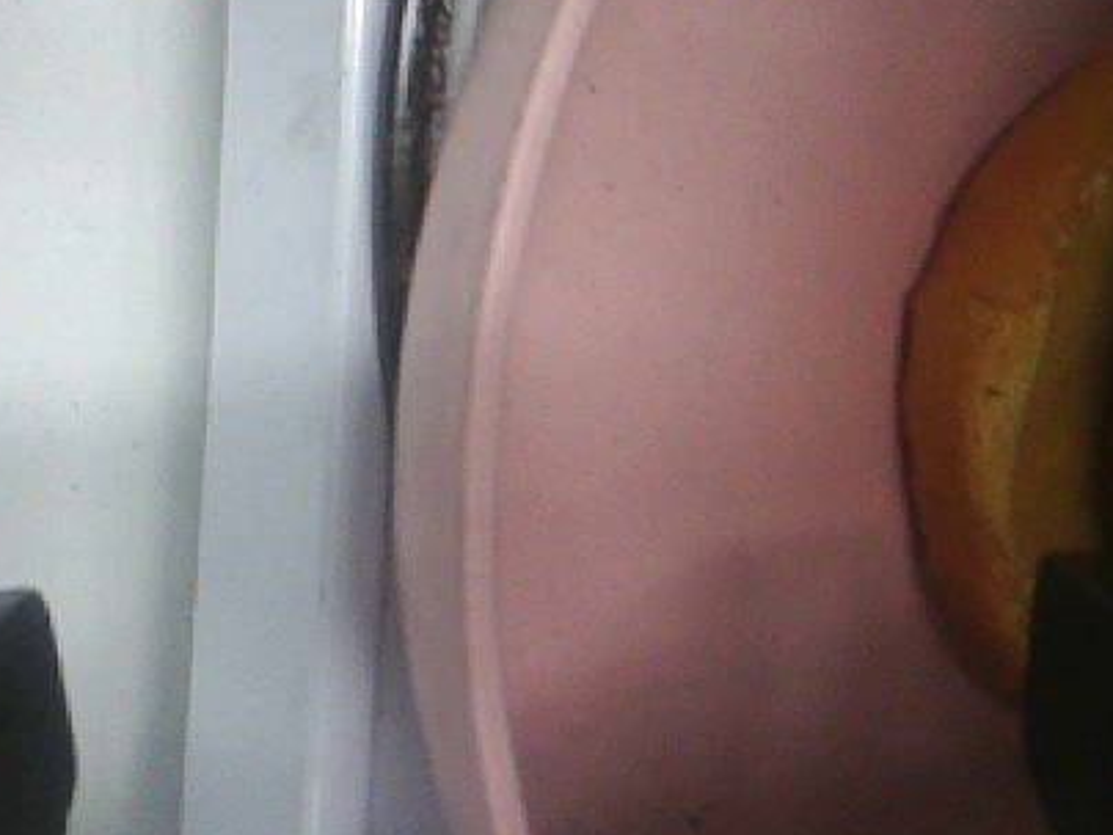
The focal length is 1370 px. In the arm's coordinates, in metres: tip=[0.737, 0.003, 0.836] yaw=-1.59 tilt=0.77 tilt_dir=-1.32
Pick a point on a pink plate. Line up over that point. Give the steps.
Pink plate: at (734, 797)
Where the gripper would land: (327, 573)
Error right in the picture ≈ 0.054 m
Error up in the picture ≈ -0.040 m
Picture right, in the arm's axes = (cos(yaw), sin(yaw)) = (cos(-1.59), sin(-1.59)) = (-0.019, -1.000)
Picture up, in the arm's axes = (-sin(yaw), cos(yaw)) = (1.000, -0.019)
Move = error right × picture right + error up × picture up = 0.054 × (-0.019, -1.000) + (-0.040) × (1.000, -0.019) = (-0.041, -0.053) m
New position = tip + move = (0.737, 0.003) + (-0.041, -0.053) = (0.696, -0.050) m
Distance to move = √((-0.041)² + (-0.053)²) = 0.067 m
Lined up already (within 0.02 m)? 0.067 ≥ 0.02, so no
